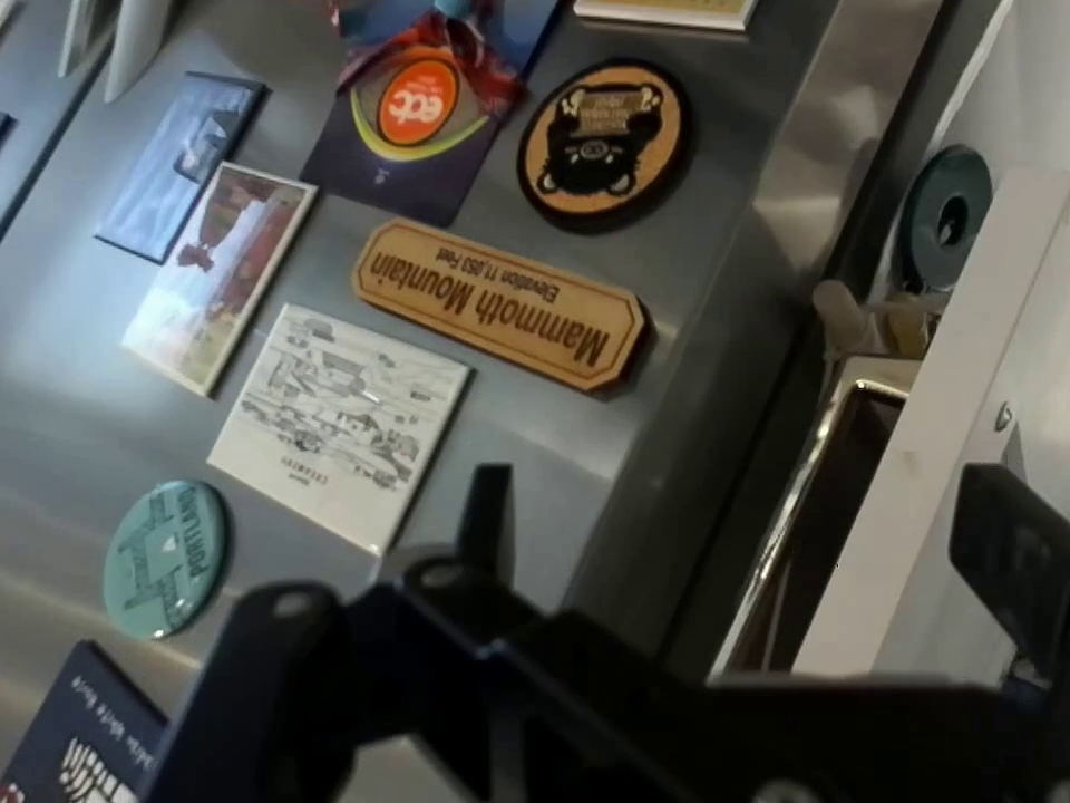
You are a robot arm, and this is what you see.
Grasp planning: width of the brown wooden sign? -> Close to 3.1 centimeters.
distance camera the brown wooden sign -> Somewhere near 25.1 centimeters.
